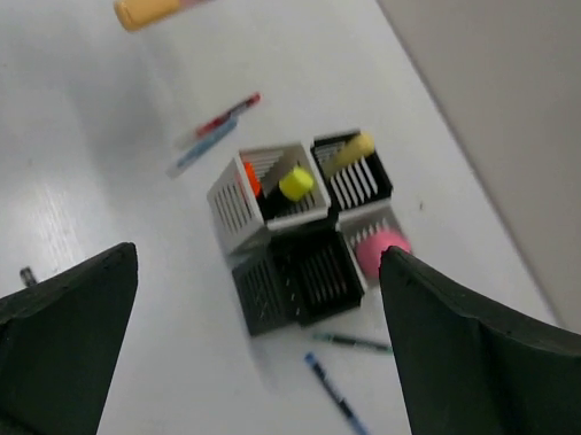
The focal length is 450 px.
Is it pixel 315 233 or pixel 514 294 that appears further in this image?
pixel 514 294

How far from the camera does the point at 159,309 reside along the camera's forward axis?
0.445 m

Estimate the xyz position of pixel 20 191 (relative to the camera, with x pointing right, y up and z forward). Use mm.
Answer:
(-262, 26, 424)

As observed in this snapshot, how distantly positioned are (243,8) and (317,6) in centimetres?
13.8

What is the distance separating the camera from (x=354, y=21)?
29.19 inches

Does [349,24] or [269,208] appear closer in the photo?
[269,208]

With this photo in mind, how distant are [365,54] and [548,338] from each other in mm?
713

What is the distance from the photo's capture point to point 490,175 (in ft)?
2.346

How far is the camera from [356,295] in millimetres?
430

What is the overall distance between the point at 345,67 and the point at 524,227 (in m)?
0.367

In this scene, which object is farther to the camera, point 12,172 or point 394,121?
point 394,121

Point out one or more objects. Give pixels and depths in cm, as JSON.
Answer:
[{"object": "white cup", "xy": [241, 211], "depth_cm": 44.0}, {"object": "red pen", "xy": [227, 115], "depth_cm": 55.7}, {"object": "back black cup", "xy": [351, 170], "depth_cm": 52.4}, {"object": "pink highlighter", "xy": [371, 250], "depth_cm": 43.4}, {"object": "green-dark pen", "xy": [354, 342], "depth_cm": 52.4}, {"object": "blue pen", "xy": [198, 149], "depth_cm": 52.2}]

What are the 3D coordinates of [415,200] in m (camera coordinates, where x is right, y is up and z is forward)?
(0.179, 0.025, 0.655)

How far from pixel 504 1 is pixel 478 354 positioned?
26.73 inches

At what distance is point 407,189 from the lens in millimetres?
655

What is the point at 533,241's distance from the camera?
690mm

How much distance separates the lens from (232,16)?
0.626 m

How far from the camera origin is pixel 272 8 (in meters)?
0.668
